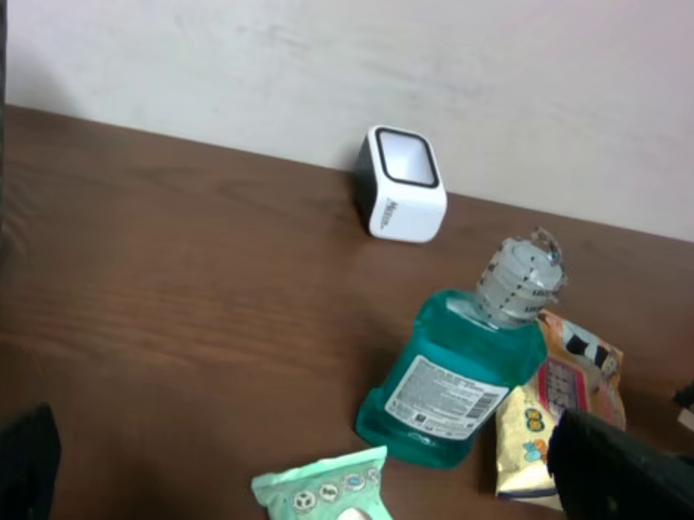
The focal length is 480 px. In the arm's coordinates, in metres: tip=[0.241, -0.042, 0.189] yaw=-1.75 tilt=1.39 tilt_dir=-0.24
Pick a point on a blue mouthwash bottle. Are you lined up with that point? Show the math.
Blue mouthwash bottle: at (476, 352)
Where the gripper would land if lowered vertically: below the picture
Gap right in the picture ≈ 0.118 m
Gap up in the picture ≈ 0.126 m
Picture right, in the arm's axes = (cos(yaw), sin(yaw)) = (cos(-1.75), sin(-1.75)) = (-0.178, -0.984)
Picture up, in the arm's axes = (-sin(yaw), cos(yaw)) = (0.984, -0.178)
Move = gap right × picture right + gap up × picture up = 0.118 × (-0.178, -0.984) + 0.126 × (0.984, -0.178) = (0.103, -0.139) m
Goal = tip + move = (0.241, -0.042) + (0.103, -0.139) = (0.344, -0.181) m
Distance to move = √(0.103² + (-0.139)²) = 0.173 m
Lined up (within 0.02 m)? 0.173 ≥ 0.02, so no
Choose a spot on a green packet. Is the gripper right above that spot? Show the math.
Green packet: at (321, 497)
Where the gripper would land if lowered vertically: below the picture
Gap right in the picture ≈ 0.055 m
Gap up in the picture ≈ 0.077 m
Picture right, in the arm's axes = (cos(yaw), sin(yaw)) = (cos(-1.75), sin(-1.75)) = (-0.178, -0.984)
Picture up, in the arm's axes = (-sin(yaw), cos(yaw)) = (0.984, -0.178)
Move = gap right × picture right + gap up × picture up = 0.055 × (-0.178, -0.984) + 0.077 × (0.984, -0.178) = (0.066, -0.068) m
Goal = tip + move = (0.241, -0.042) + (0.066, -0.068) = (0.307, -0.110) m
Distance to move = √(0.066² + (-0.068)²) = 0.095 m
Lined up (within 0.02 m)? 0.095 ≥ 0.02, so no
